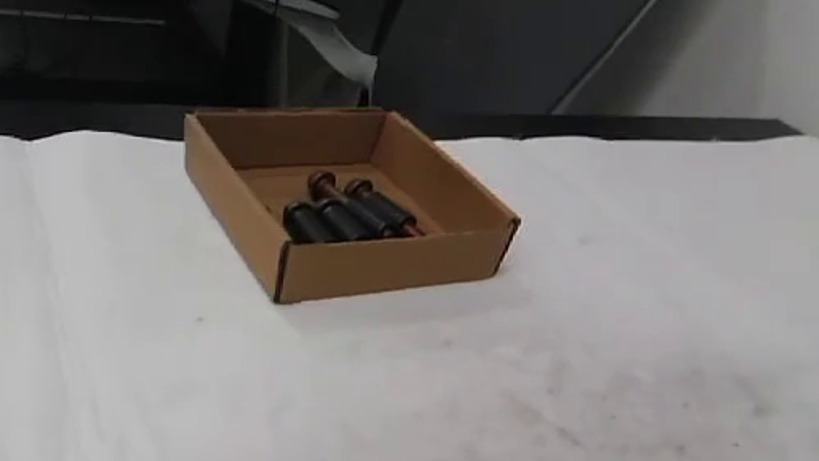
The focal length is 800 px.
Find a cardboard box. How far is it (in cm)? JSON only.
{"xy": [253, 162], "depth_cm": 54.1}
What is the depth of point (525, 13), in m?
1.027
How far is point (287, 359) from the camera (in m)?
0.383
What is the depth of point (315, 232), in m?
0.451
